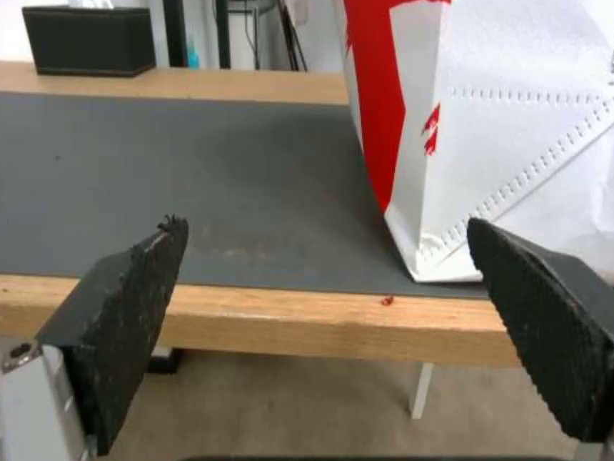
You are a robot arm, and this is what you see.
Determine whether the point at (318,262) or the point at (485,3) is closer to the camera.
point at (485,3)
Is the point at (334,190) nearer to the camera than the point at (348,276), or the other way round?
point at (348,276)
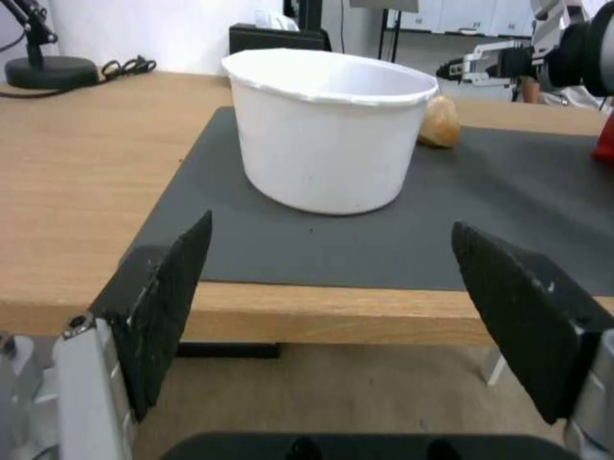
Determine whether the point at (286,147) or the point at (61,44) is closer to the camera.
point at (286,147)
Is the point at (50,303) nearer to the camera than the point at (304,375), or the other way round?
point at (50,303)
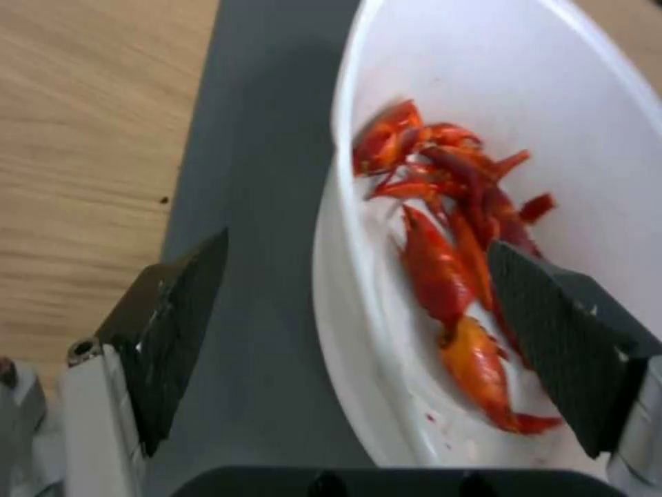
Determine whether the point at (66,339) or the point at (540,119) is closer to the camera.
point at (66,339)
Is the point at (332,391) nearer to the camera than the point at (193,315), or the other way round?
point at (193,315)
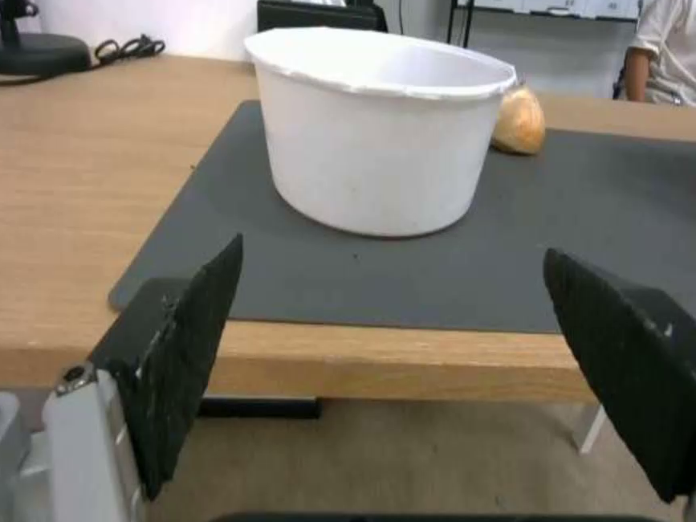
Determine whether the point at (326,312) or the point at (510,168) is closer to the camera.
point at (326,312)
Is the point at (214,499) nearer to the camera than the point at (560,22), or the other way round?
point at (214,499)
